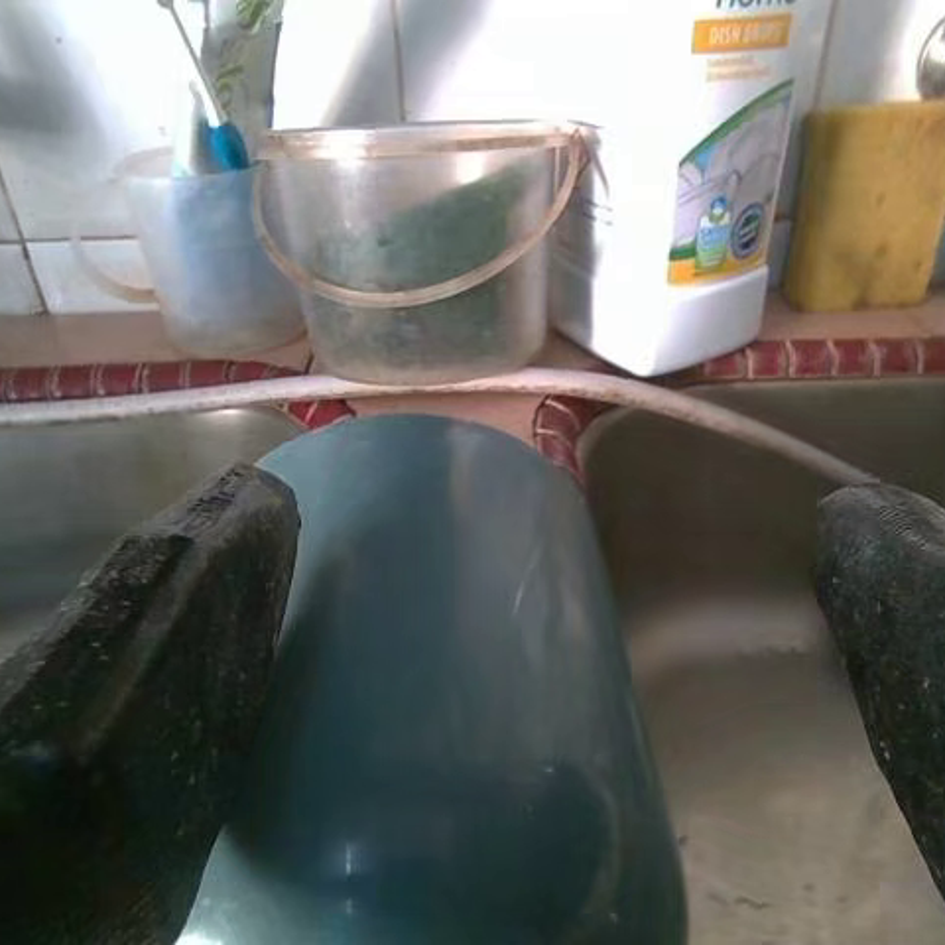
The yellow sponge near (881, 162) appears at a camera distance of 0.352 m.
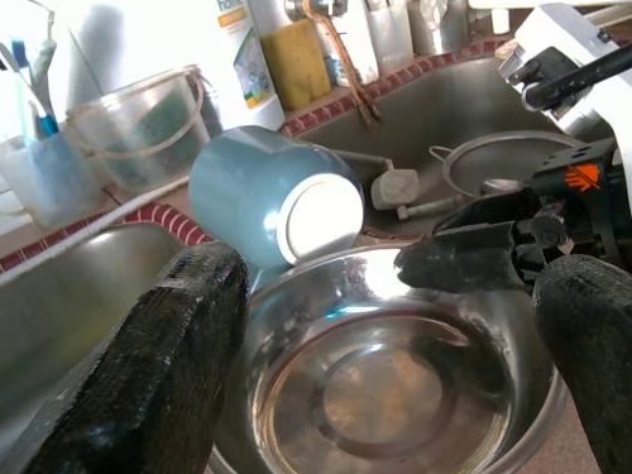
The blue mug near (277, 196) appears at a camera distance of 0.275 m.
